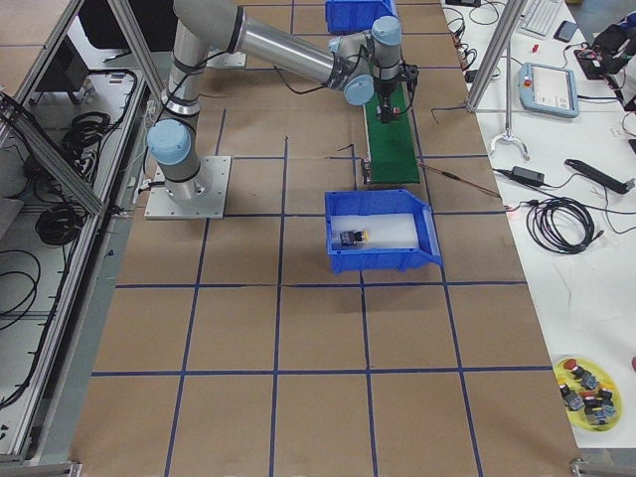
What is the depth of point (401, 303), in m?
1.030
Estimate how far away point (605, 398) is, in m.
0.949
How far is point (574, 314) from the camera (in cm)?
108.2
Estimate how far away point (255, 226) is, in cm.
116.1
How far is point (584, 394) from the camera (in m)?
0.953
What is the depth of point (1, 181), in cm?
206.2
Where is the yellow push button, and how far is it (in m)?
(347, 238), 1.073 m
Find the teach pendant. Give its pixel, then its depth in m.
(543, 88), 1.527 m
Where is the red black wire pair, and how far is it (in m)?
(442, 172), 1.259 m
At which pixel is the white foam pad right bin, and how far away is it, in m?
(386, 232), 1.112 m
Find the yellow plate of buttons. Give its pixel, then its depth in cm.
(591, 391), 96.1 cm
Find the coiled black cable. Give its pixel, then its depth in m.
(563, 225), 1.238 m
